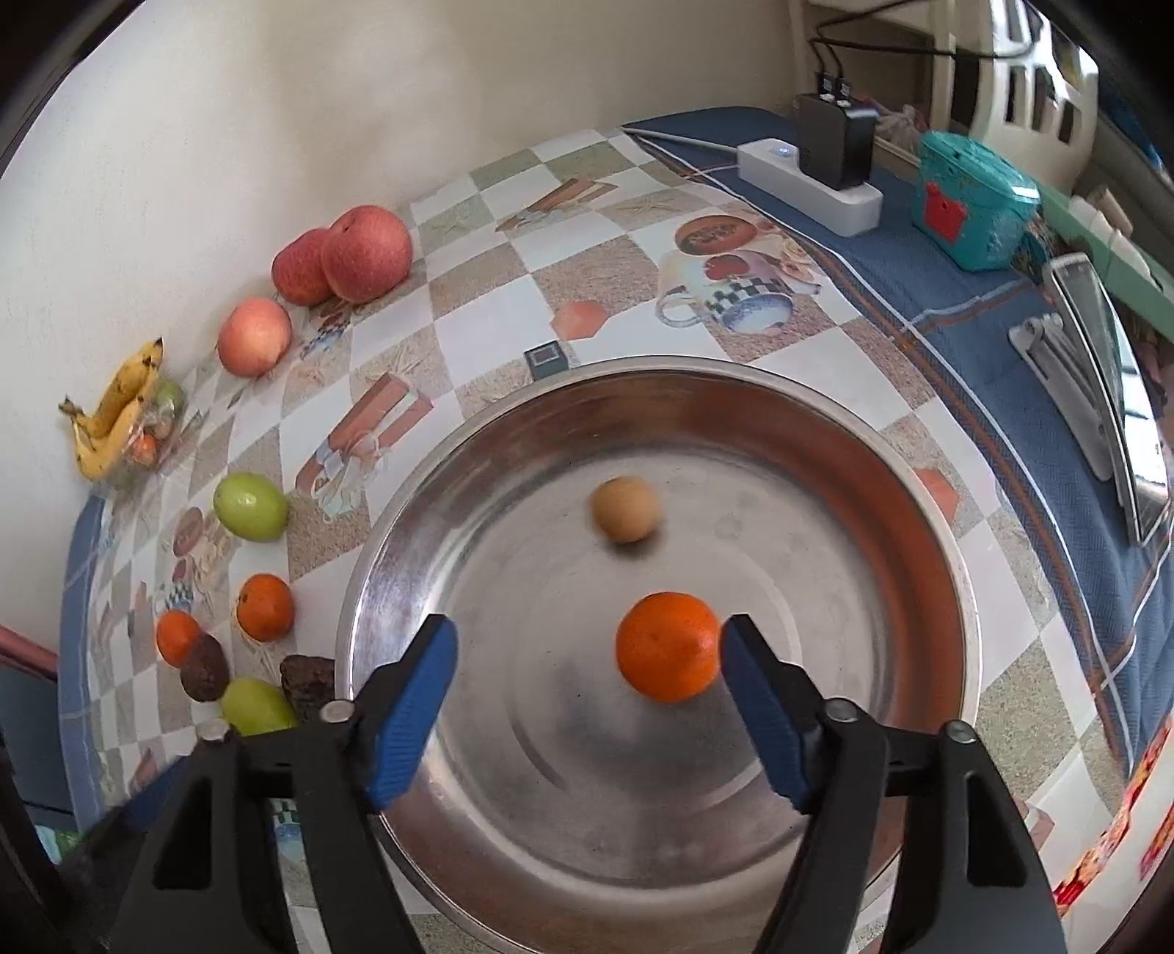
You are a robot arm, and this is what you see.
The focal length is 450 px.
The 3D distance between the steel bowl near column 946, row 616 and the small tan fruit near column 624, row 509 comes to 128 mm.
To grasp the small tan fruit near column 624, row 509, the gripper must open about 27 mm.
